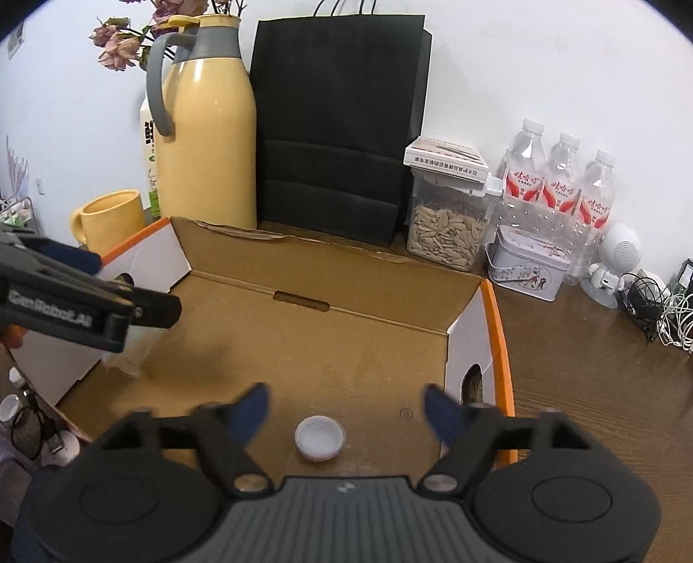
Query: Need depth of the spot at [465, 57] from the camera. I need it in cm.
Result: About 34.3 centimetres from the camera.
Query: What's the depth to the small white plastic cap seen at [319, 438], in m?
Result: Depth: 0.191 metres.
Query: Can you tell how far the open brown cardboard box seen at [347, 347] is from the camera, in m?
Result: Depth: 0.275 metres.
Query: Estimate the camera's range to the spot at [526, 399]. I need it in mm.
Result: Looks like 244 millimetres.
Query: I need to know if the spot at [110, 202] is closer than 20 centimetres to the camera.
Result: No
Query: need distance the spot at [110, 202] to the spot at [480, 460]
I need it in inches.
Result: Around 20.7 inches, point to point.
